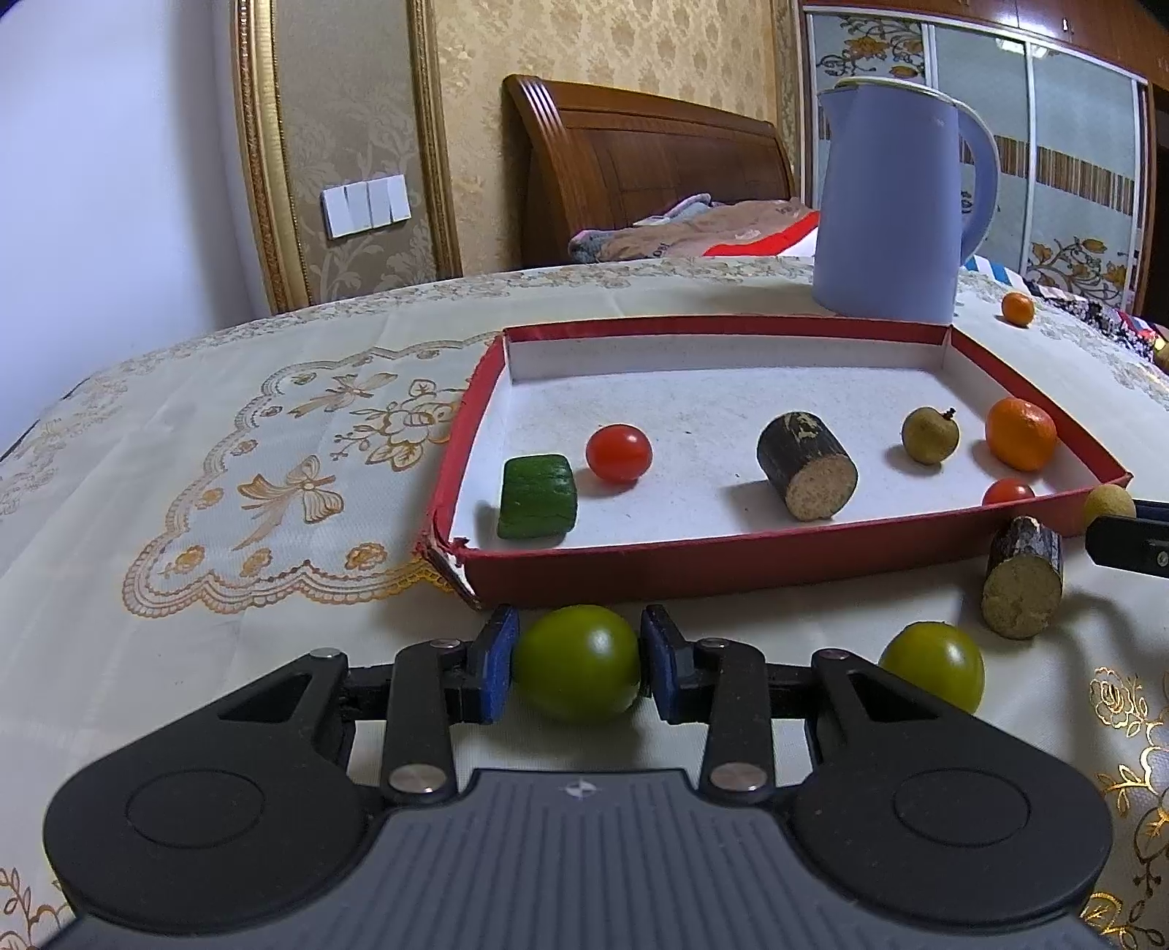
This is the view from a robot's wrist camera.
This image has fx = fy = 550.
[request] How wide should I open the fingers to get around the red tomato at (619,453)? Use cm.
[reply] about 2.8 centimetres
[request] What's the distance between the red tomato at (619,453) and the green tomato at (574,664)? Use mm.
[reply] about 118 millimetres
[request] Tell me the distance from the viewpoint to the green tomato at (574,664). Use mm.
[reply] about 126 millimetres
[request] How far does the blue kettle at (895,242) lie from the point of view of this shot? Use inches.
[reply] about 15.2 inches
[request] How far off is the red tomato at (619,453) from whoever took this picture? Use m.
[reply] about 0.228 metres
